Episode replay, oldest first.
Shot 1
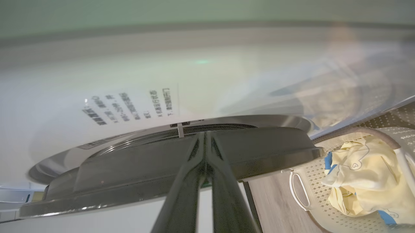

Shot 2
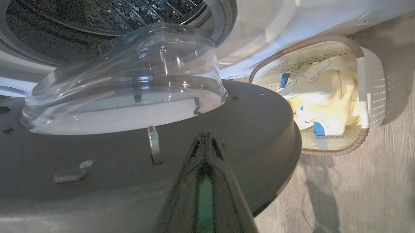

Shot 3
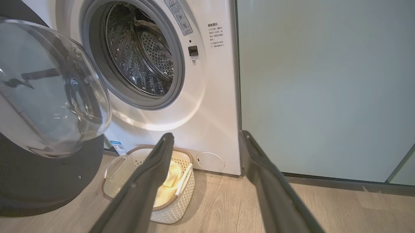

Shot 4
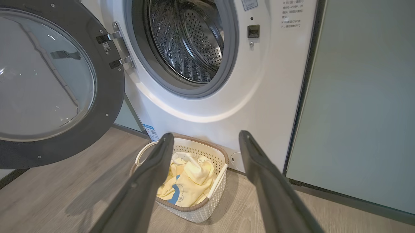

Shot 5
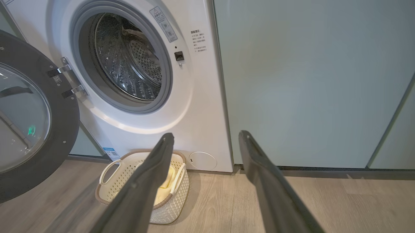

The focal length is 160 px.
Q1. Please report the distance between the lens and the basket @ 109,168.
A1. 58.3 centimetres

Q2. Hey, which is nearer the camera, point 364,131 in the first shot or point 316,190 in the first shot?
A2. point 364,131 in the first shot

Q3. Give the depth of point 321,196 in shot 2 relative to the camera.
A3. 44.5 centimetres

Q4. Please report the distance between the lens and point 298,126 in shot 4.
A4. 34.4 centimetres

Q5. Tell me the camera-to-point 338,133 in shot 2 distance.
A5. 33.6 centimetres

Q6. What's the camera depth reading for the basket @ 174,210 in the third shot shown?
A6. 45.1 centimetres

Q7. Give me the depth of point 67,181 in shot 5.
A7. 80.6 centimetres

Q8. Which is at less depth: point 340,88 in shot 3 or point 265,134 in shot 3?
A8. point 340,88 in shot 3

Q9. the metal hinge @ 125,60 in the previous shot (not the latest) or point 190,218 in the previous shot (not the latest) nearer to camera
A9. point 190,218 in the previous shot (not the latest)

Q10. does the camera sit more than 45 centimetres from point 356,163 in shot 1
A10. no

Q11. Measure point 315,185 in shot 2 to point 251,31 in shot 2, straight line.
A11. 47.0 centimetres

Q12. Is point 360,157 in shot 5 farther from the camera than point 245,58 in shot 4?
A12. yes

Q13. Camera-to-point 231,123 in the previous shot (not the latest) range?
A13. 43.6 centimetres

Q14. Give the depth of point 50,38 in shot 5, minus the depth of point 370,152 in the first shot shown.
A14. 16.0 centimetres

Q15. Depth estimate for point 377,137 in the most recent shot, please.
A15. 40.6 centimetres

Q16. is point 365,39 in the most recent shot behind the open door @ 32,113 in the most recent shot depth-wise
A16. no

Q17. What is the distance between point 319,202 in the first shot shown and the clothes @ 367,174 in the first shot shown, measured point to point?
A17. 19.4 centimetres

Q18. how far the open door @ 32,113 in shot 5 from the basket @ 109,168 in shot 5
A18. 29.1 centimetres

